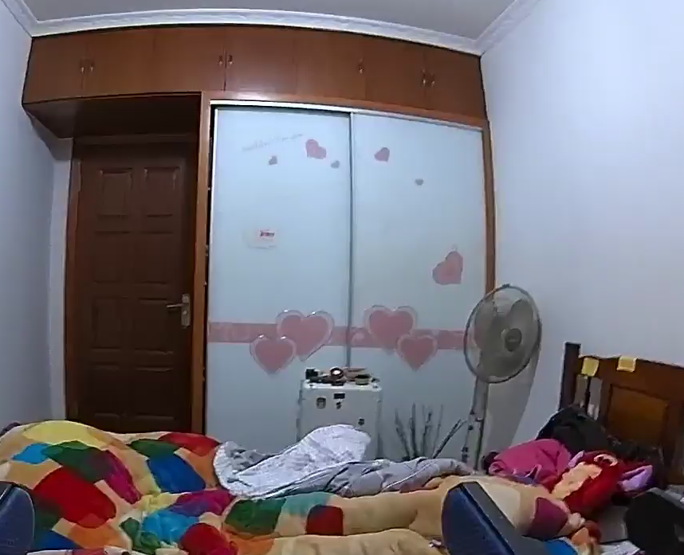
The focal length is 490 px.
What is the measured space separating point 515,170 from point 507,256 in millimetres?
458

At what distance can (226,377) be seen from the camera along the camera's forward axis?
7.692ft

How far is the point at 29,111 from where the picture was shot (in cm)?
225.8

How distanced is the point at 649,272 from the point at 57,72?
289.8cm

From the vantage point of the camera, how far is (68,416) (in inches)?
106.81

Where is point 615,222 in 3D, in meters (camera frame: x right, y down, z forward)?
(1.057, -0.240, 1.660)

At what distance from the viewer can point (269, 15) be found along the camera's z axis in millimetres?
2414

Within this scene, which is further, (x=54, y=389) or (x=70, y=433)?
(x=54, y=389)

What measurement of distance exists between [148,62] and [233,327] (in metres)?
1.503

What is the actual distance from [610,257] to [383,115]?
141.0 centimetres

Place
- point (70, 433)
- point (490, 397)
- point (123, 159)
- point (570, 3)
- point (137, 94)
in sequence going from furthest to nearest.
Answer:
point (123, 159)
point (490, 397)
point (137, 94)
point (570, 3)
point (70, 433)

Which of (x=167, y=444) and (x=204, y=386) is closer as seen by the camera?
(x=167, y=444)

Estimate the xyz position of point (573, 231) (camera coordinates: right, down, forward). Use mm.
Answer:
(1007, -224, 1948)

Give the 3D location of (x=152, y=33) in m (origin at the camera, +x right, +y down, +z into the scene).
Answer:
(-0.952, -1.384, 2.322)

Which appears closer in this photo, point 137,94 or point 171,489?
point 171,489

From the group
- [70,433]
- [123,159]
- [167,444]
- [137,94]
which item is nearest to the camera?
[70,433]

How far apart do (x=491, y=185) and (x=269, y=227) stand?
1.267 m

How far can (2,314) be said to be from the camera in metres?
2.034

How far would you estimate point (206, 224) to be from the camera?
92.48 inches

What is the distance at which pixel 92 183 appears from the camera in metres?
2.837

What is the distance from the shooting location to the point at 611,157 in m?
1.663

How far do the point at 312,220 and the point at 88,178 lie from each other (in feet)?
5.084

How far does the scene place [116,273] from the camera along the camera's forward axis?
2.834 m
